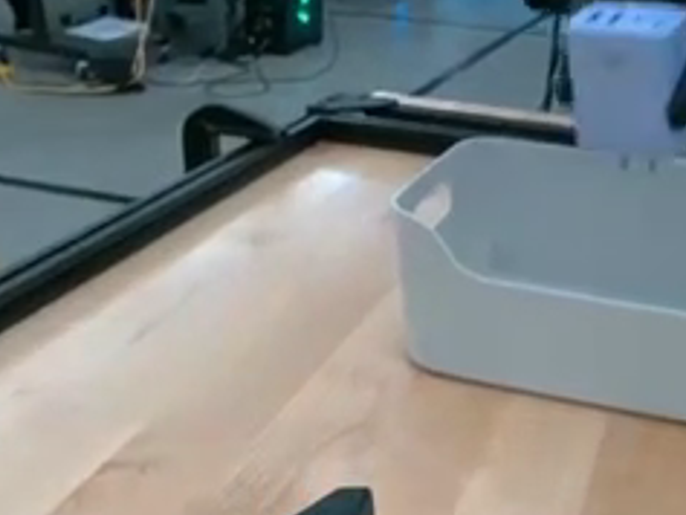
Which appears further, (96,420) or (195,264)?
(195,264)

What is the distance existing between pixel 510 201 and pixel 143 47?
13.011 ft

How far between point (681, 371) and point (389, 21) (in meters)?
5.205

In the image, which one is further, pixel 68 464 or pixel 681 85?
pixel 68 464

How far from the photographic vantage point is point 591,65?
1.201 ft

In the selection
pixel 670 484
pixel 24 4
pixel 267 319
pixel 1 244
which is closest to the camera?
pixel 670 484

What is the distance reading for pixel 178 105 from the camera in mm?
4136

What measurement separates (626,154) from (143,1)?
14.312 ft

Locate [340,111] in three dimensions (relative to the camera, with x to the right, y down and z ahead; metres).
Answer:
(0.002, -0.120, 0.811)

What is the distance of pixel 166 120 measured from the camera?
391.1 cm

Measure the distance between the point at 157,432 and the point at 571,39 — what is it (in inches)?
9.21

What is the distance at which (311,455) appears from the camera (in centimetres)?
38.7

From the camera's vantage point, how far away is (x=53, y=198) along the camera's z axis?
311.3 centimetres

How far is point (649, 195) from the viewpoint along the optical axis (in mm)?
496

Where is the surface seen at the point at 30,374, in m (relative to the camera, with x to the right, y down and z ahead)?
(-0.139, 0.055, 0.454)

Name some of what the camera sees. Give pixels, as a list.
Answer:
- tray [603,302]

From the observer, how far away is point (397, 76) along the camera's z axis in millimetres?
4394

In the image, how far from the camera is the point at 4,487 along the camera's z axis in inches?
14.76
